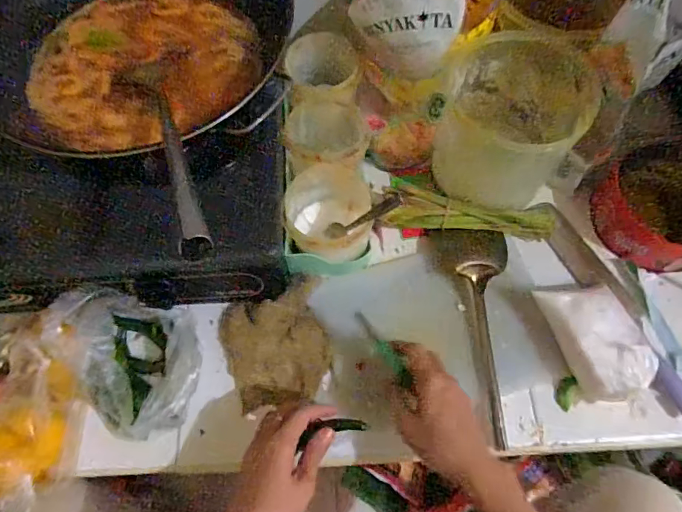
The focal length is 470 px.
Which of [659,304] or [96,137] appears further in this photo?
[659,304]

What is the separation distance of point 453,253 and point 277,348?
25.2 cm

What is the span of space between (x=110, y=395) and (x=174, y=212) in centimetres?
20.9

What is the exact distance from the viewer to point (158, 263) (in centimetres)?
52.5

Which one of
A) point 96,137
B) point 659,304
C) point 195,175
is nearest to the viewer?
point 96,137

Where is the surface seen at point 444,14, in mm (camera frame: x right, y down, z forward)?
(113, -266, 526)

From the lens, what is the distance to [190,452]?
532 mm

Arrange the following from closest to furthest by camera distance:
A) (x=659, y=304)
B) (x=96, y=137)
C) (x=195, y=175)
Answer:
1. (x=96, y=137)
2. (x=195, y=175)
3. (x=659, y=304)

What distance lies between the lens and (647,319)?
1.906 ft

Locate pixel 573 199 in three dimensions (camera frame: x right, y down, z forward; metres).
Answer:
(0.302, -0.073, 0.628)

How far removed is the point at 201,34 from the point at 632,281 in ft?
1.97

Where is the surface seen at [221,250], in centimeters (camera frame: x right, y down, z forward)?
(-14.1, -0.7, 55.4)

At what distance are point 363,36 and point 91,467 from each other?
0.60m

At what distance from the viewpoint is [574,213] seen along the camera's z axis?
2.070 ft

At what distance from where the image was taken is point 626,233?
0.62 m

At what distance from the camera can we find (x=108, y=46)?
531 mm

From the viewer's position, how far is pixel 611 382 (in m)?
0.50

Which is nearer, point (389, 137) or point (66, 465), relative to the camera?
point (66, 465)

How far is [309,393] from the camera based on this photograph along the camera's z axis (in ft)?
1.79

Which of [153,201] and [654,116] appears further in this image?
[654,116]

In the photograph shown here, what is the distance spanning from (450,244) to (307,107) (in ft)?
0.84

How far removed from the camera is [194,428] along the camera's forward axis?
0.54 meters

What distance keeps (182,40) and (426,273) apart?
399 millimetres
